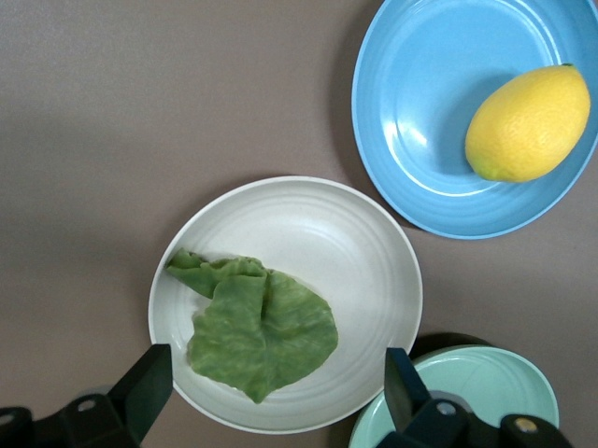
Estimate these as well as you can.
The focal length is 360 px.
Relative to where the jaws point in the wrist view, the blue plate seen at x=433, y=60 is 17.4 cm up.
The alignment correction needed for the lemon in the gripper's own frame is 15.2 cm to the right and 12.1 cm up.
The sideways correction needed to align the end effector with the blue plate seen at x=433, y=60 is 10.4 cm to the right.
